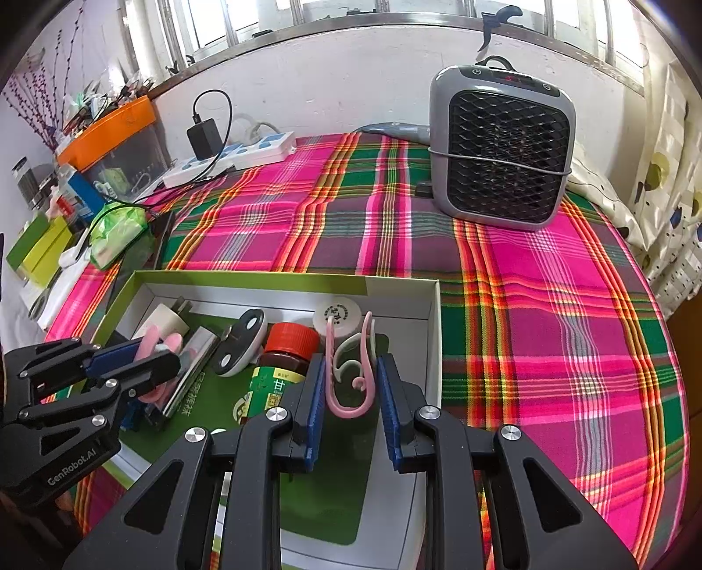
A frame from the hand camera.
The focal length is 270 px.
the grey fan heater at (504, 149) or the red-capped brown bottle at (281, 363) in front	The red-capped brown bottle.
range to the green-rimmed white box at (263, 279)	0.152 metres.
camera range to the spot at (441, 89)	0.139 metres.
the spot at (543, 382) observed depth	0.118 metres.
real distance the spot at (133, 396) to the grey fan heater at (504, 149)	0.275 metres.
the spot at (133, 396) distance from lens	0.100 metres.
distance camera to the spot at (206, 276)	0.163 metres.
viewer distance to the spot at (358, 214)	0.226 metres.
